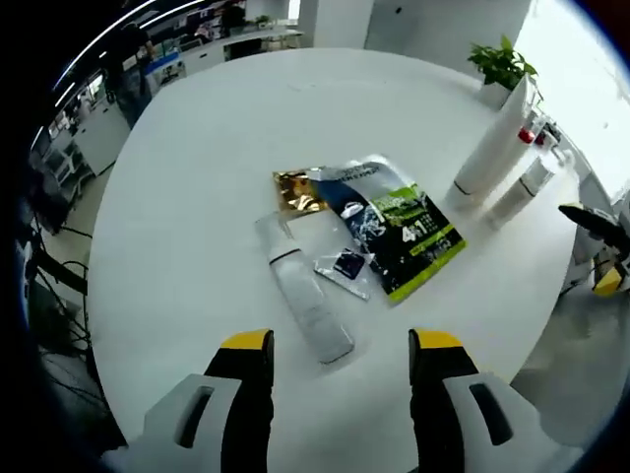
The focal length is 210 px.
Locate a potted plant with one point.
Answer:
(502, 69)

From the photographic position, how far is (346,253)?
0.601 feet

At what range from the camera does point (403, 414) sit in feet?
0.405

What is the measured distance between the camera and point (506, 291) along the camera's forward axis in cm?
18.4

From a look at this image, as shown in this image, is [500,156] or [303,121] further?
[303,121]

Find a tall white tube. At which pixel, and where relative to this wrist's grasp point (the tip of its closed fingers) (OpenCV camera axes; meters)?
[492,148], offset (0.150, -0.139, 0.016)

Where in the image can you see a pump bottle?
(527, 182)

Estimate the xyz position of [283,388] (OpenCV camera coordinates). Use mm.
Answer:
(-41, 112, 129)

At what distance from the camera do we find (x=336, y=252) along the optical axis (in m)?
0.184

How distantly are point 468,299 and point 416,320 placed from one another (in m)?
0.066

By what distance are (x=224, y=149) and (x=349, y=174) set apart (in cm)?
17.9

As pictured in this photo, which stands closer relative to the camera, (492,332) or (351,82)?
(492,332)

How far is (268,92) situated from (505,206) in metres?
0.465

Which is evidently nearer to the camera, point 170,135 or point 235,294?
point 235,294

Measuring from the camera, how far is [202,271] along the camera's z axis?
16.4 centimetres

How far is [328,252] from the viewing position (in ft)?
0.604

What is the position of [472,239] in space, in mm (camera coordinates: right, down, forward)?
(162, -4, 211)

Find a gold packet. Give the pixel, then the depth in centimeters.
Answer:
[295,192], 20.8 centimeters

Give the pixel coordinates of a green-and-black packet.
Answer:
(394, 232)

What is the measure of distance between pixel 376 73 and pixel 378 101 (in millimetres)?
255

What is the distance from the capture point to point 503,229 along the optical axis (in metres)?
0.228

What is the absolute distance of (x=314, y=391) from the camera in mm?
131

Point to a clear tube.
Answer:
[300, 286]
